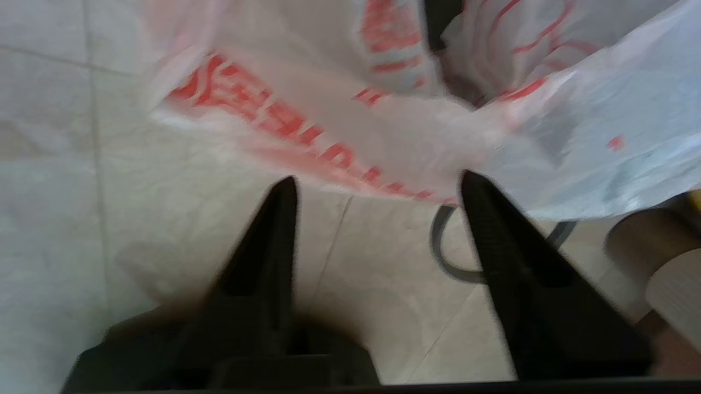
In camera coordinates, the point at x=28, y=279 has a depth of 48.8 cm.
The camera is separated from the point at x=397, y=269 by 63.0 cm.
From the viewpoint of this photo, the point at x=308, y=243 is 54.1 cm away.
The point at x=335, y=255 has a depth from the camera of 57.4 cm.
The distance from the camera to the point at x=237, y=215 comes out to 48.2 cm.
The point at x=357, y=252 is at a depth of 58.1 cm.
